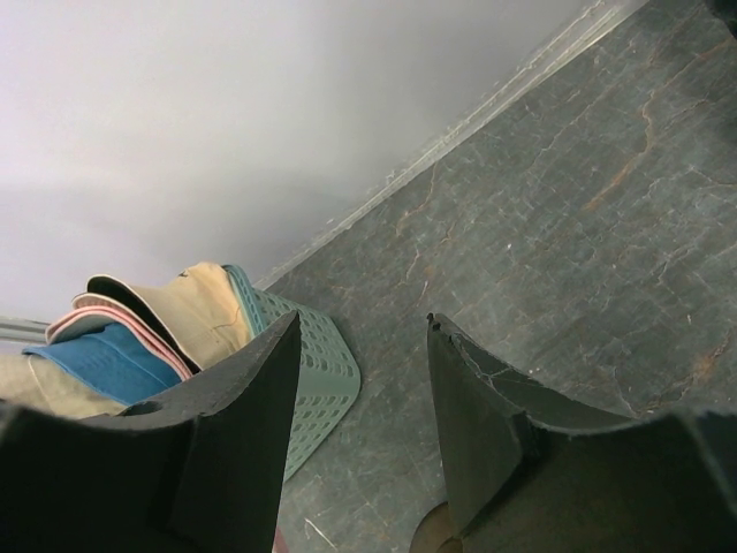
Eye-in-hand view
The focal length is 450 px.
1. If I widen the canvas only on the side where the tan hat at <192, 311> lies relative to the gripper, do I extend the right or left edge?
left
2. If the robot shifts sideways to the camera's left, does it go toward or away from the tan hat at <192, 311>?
toward
